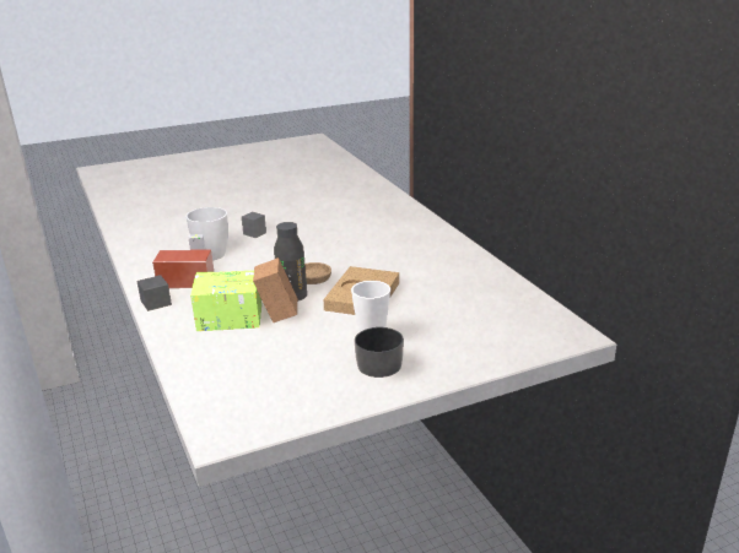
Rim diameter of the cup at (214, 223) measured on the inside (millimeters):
62
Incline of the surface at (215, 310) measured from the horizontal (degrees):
90
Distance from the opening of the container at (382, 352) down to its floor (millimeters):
36
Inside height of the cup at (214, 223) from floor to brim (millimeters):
69
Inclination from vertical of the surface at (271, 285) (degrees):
0
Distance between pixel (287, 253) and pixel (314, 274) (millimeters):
120
